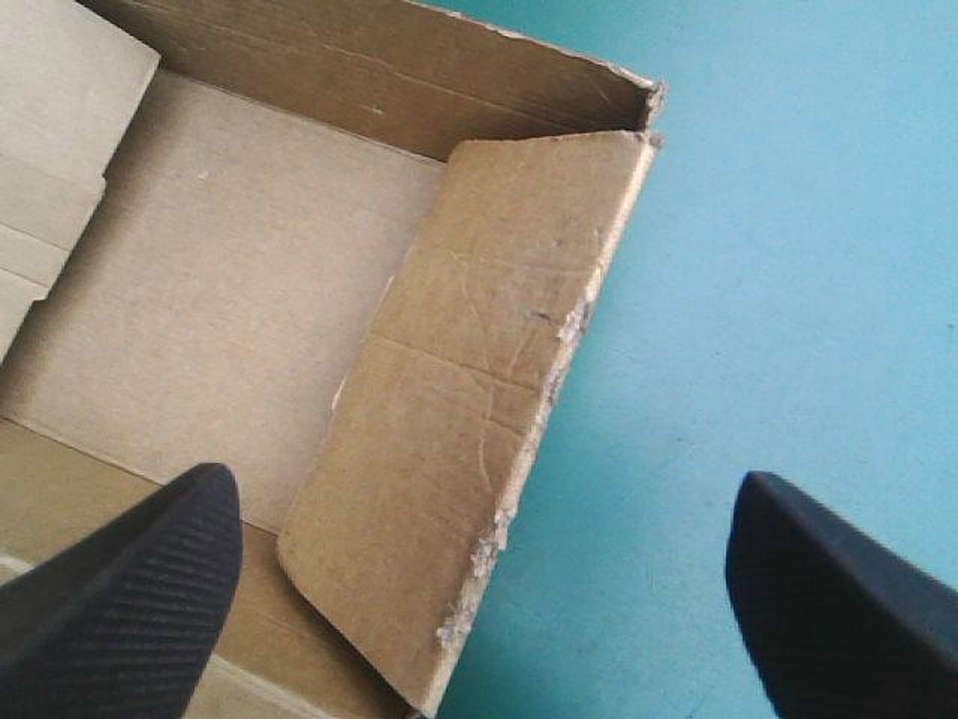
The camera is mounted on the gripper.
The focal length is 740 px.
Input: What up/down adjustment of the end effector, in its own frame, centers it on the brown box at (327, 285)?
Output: down 2.5 centimetres
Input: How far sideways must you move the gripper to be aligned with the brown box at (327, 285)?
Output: left 6.8 centimetres
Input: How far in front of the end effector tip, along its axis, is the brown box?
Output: approximately 20.5 centimetres
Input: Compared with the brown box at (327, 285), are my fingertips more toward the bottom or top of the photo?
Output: bottom
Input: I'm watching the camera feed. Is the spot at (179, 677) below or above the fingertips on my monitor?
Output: below
